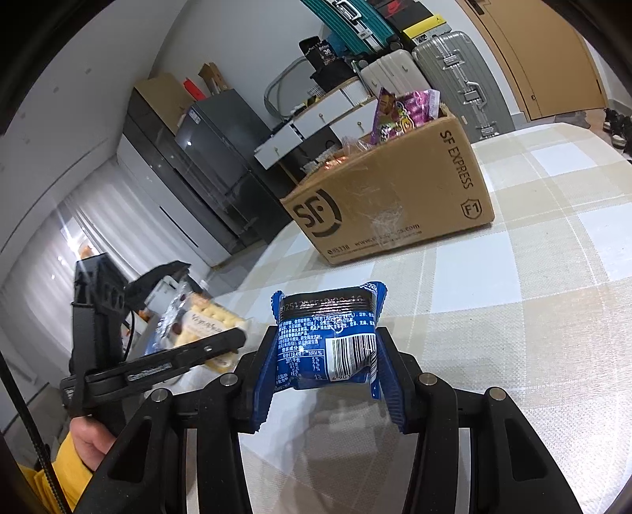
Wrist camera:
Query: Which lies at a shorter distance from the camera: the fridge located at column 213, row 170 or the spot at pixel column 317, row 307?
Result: spot at pixel column 317, row 307
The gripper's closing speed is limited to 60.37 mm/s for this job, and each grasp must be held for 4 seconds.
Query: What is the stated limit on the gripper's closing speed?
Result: 60.37 mm/s
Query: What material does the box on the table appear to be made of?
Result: It appears to be made of brown corrugated cardboard.
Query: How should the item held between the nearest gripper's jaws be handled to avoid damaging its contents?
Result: Grip it gently without crushing it.
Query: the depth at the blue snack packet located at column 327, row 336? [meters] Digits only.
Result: 0.1
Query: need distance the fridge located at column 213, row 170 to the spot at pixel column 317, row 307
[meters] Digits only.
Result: 2.5
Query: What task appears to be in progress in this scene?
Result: Packaged snacks are being picked up and moved with grippers.
